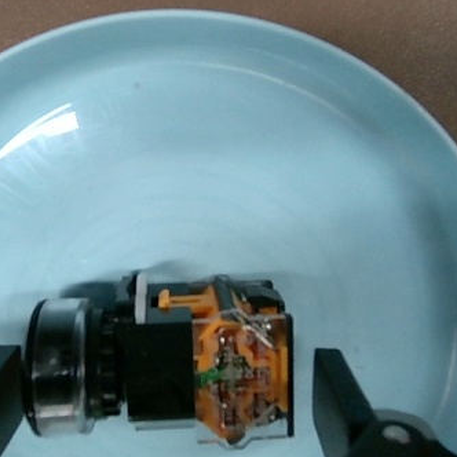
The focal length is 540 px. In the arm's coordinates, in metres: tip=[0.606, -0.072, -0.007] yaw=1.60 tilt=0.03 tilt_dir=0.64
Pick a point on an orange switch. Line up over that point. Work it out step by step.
Orange switch: at (169, 372)
Where the gripper would land: (167, 381)
Offset right in the image ≈ 0.003 m
Offset up in the image ≈ 0.019 m
Image right, in the arm's axes = (cos(yaw), sin(yaw)) = (cos(1.60), sin(1.60)) = (-0.029, 1.000)
Image up, in the arm's axes = (-sin(yaw), cos(yaw)) = (-1.000, -0.029)
Move = offset right × image right + offset up × image up = 0.003 × (-0.029, 1.000) + 0.019 × (-1.000, -0.029) = (-0.019, 0.002) m
Goal = tip + move = (0.606, -0.072) + (-0.019, 0.002) = (0.587, -0.070) m
Length of the move = √((-0.019)² + 0.002²) = 0.019 m
Lined up before the move (within 0.02 m)? 0.019 < 0.02, so yes
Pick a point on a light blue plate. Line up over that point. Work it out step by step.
Light blue plate: at (169, 119)
Where the gripper would land: (167, 381)
Offset right in the image ≈ 0.003 m
Offset up in the image ≈ 0.080 m
Image right, in the arm's axes = (cos(yaw), sin(yaw)) = (cos(1.60), sin(1.60)) = (-0.029, 1.000)
Image up, in the arm's axes = (-sin(yaw), cos(yaw)) = (-1.000, -0.029)
Move = offset right × image right + offset up × image up = 0.003 × (-0.029, 1.000) + 0.080 × (-1.000, -0.029) = (-0.080, 0.001) m
Goal = tip + move = (0.606, -0.072) + (-0.080, 0.001) = (0.526, -0.071) m
Length of the move = √((-0.080)² + 0.001²) = 0.080 m
Lined up before the move (within 0.02 m)? 0.080 ≥ 0.02, so no
